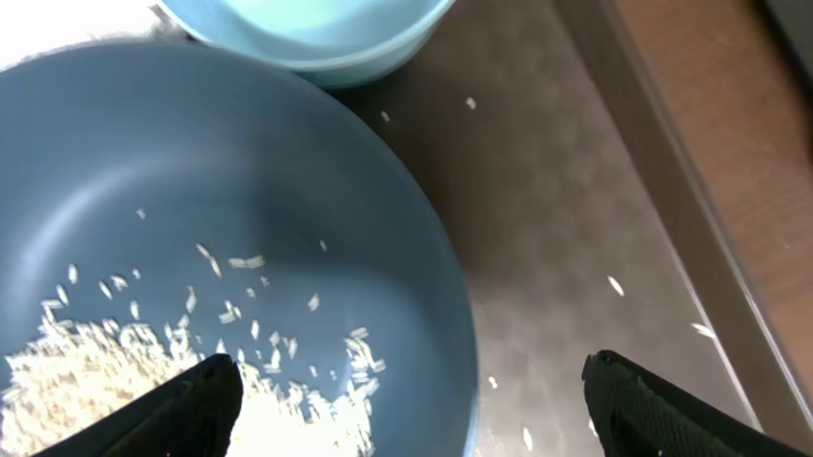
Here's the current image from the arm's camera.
Prompt: how far ahead of the gripper tips is the light-blue bowl at <339, 39> along its axis
Reply in plain English.
Response: 122 mm.

Prompt: Am I to the right of the light-blue bowl at <339, 39>, meaning I should slide left? Answer yes or no.
Response: yes

Prompt: What's the approach-axis offset to the dark-blue bowl at <170, 128> from the fingertips? Reply in plain English.
Response: Approximately 83 mm.

